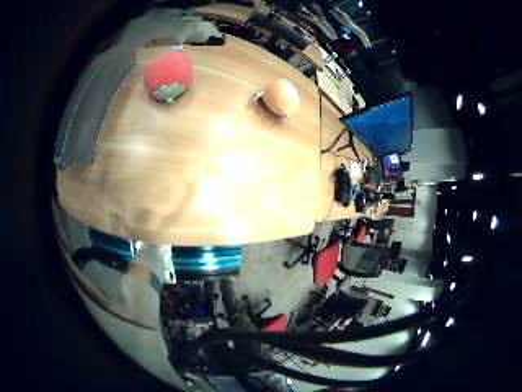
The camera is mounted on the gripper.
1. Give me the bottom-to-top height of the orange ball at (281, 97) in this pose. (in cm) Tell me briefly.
Its top is 10.1 centimetres up.
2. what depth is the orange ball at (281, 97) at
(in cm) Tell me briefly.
29.1 centimetres from the camera.
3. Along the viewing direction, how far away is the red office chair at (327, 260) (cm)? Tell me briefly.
It's 98.7 centimetres away.
